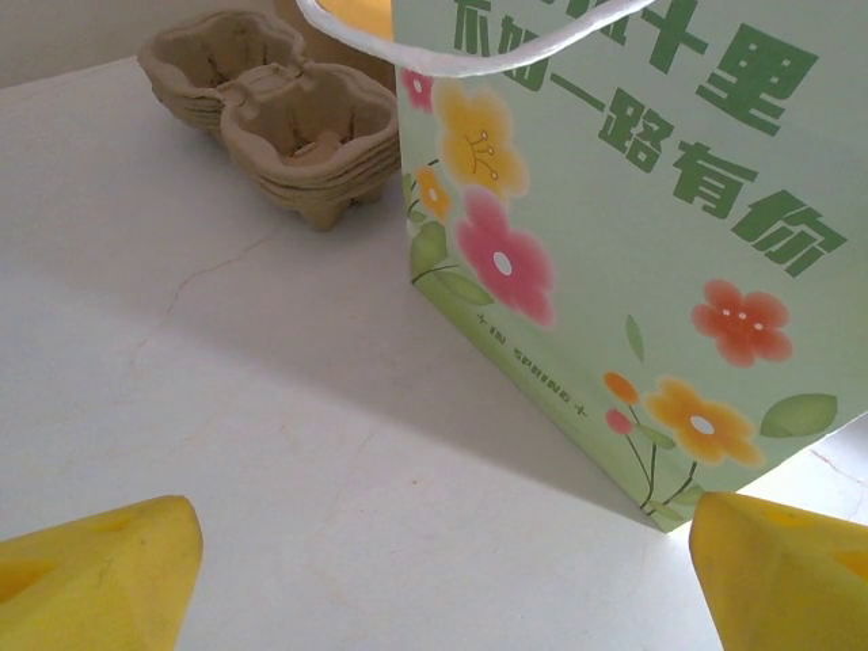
* **tool tip to the bag at (x=638, y=204) along axis:** 9 cm
* **gripper advance to level with the looped white handle:** 9 cm
* **Fingers up or down in cam image for the bag at (x=638, y=204):** up
* **the bag at (x=638, y=204) lateral offset:** right 6 cm
